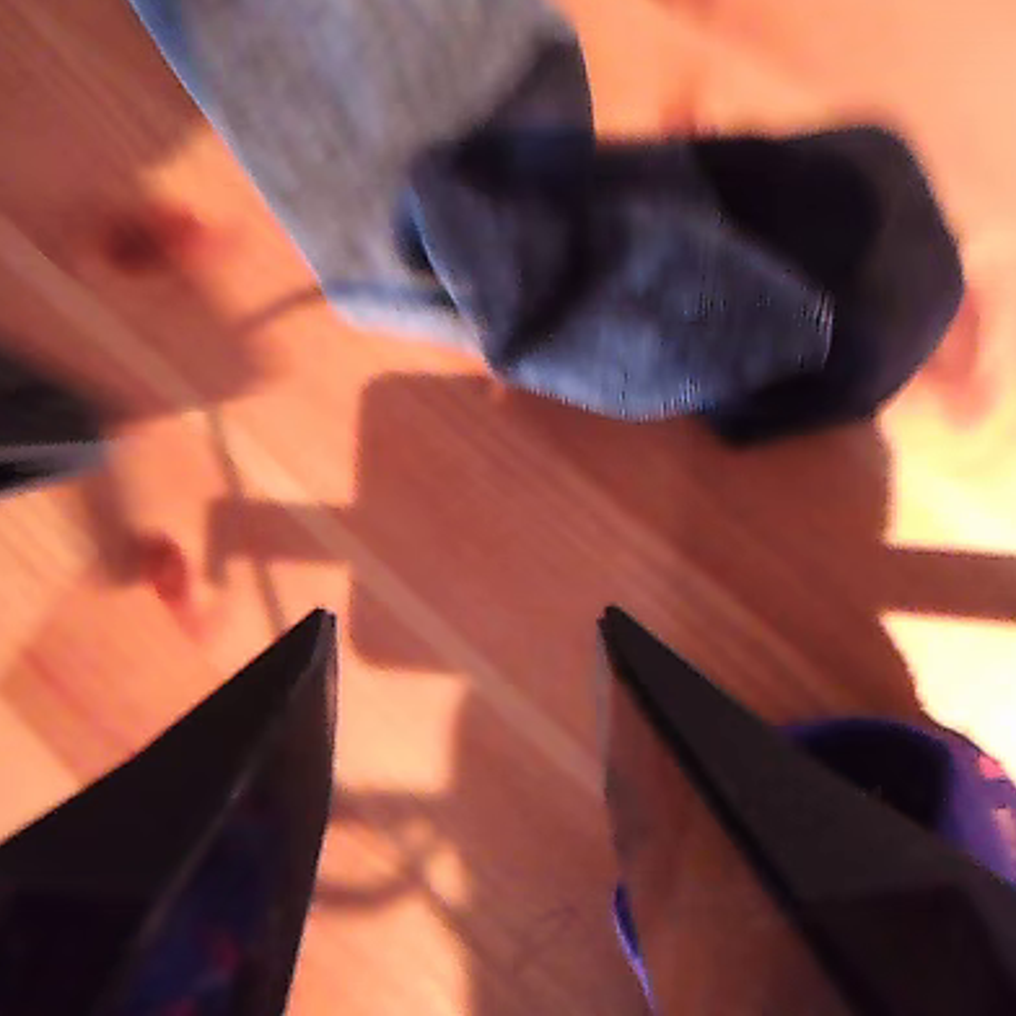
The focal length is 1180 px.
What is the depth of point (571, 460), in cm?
26.2
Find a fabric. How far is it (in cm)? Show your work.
Location: (387, 76)
Endpoints: (378, 325), (563, 22)
Apparent span = √((563 − 378)² + (325 − 22)²) = 355 px
Real span ≈ 8.1 cm
Depth = focal length × real span ÷ apparent span = 1180 × 8.1 ÷ 355 = 26.9 cm
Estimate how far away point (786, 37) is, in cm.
25.4
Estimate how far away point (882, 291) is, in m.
0.219
